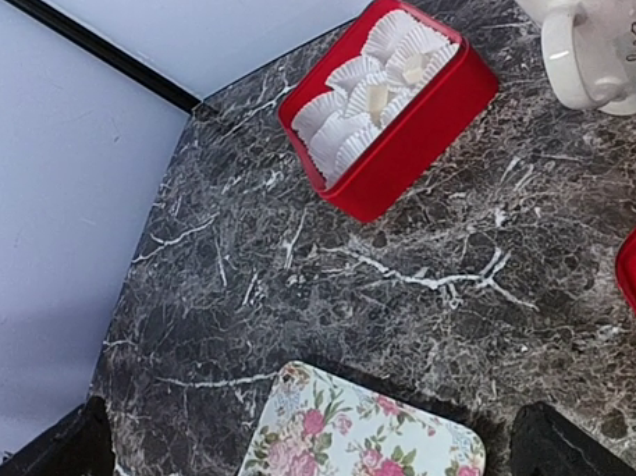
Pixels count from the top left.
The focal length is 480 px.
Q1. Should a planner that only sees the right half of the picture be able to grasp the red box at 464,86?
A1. yes

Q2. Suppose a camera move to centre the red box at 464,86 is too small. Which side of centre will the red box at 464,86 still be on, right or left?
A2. right

